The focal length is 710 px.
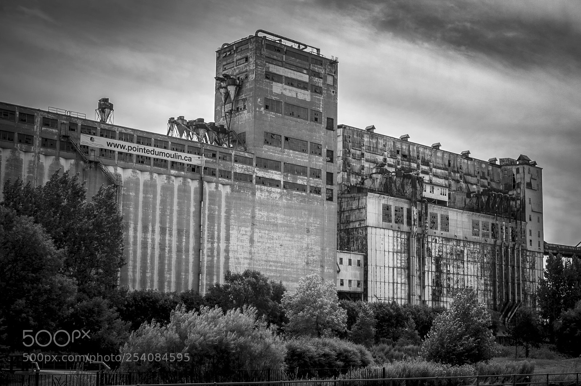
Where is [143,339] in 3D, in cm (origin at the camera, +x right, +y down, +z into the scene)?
(-940, 937, 4562)

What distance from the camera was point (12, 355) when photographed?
164ft

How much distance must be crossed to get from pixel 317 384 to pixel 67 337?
1155 inches

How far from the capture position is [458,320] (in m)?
68.9

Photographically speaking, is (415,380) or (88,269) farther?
(88,269)

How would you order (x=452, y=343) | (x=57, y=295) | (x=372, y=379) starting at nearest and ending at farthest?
(x=372, y=379)
(x=57, y=295)
(x=452, y=343)

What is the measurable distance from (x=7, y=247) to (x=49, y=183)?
77.5 feet

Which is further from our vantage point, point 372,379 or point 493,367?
point 493,367

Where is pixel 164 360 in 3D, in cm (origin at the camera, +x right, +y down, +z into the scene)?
(-799, 1060, 4512)

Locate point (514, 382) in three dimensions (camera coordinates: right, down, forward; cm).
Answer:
(1426, 1205, 4531)

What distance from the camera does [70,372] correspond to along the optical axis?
1704 inches

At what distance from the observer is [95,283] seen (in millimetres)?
72188

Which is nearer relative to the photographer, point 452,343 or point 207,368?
point 207,368

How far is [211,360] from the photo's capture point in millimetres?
46875

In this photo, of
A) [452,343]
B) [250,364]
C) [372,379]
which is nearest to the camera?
[372,379]

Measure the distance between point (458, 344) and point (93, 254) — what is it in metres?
37.6

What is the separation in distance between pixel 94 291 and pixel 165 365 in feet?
92.5

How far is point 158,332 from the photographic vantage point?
154 feet

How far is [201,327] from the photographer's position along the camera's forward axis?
46.9m

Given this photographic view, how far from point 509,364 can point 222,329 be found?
90.3 ft

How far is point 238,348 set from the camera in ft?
157

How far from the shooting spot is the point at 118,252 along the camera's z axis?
79438mm

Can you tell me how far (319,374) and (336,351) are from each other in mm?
6295
